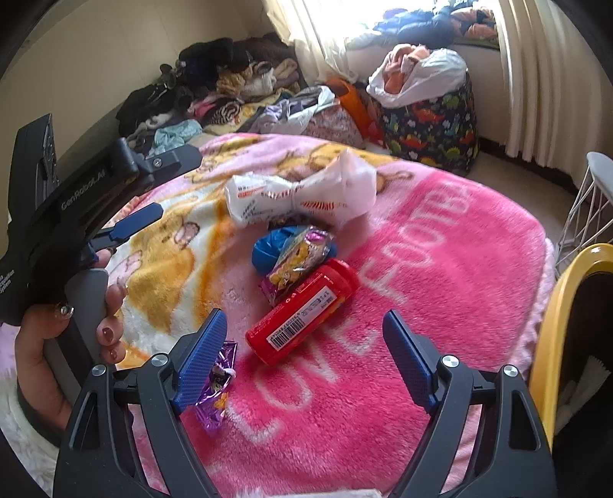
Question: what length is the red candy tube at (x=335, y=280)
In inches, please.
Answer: 3.6 inches

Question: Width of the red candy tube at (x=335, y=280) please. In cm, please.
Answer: 3.0 centimetres

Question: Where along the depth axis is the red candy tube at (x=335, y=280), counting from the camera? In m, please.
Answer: 0.171 metres

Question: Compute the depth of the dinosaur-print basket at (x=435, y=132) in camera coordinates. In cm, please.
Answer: 81.2 centimetres

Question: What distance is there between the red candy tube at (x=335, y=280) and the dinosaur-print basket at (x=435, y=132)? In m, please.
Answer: 1.000 metres

